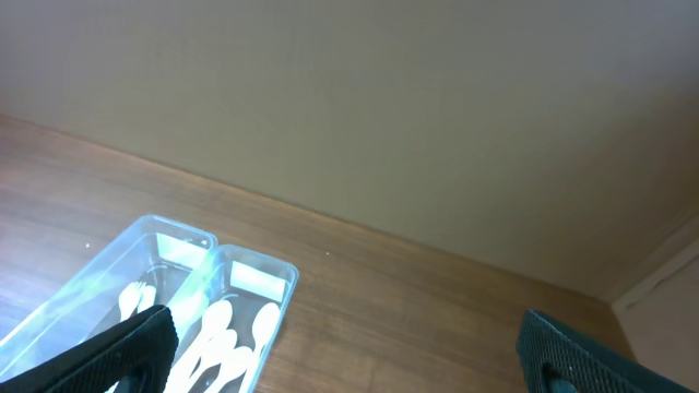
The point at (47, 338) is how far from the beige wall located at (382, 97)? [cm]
Somewhere around 57.2 centimeters.
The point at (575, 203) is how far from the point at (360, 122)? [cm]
Somewhere around 40.7 centimeters.
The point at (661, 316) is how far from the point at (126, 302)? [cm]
Somewhere around 92.0 centimeters.
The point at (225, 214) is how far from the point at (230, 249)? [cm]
Somewhere around 20.2 centimeters.
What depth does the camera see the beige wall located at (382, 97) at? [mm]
I'd estimate 584 millimeters.
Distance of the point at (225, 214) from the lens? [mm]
Estimated at 717 millimeters.
